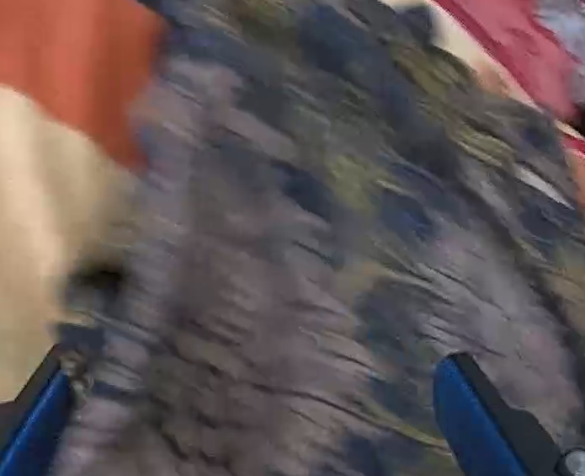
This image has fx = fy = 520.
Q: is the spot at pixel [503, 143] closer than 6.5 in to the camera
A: no
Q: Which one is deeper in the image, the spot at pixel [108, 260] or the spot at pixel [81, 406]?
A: The spot at pixel [108, 260], it's more distant.
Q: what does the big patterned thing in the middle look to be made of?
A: It looks like soft, wrinkled fabric.
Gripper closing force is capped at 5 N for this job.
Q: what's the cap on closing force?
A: 5 N
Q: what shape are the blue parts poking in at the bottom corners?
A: Long and narrow, angled
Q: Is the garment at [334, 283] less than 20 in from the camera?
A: yes
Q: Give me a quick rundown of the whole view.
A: A crumpled grey, dark blue and olive patterned cloth fills most of the frame. There's orange-red and cream material on the left and some pinkish-red at the top right, with blue gripper fingers at the bottom corners. The image is quite blurry.
